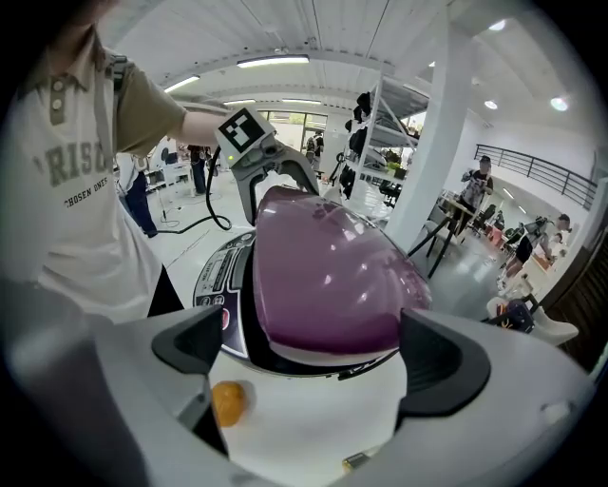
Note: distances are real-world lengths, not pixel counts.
Could you work out the distance between the spot at <242, 262> and the spot at <196, 187>?
about 3.71 meters
what is distance of the spot at <192, 190> to the camera
about 2.57 meters
Let me check the distance from the spot at <314, 107> to the spot at <192, 190>.
about 4.93 meters
dist the spot at <422, 179> to the spot at <198, 253>?
about 2.33 meters
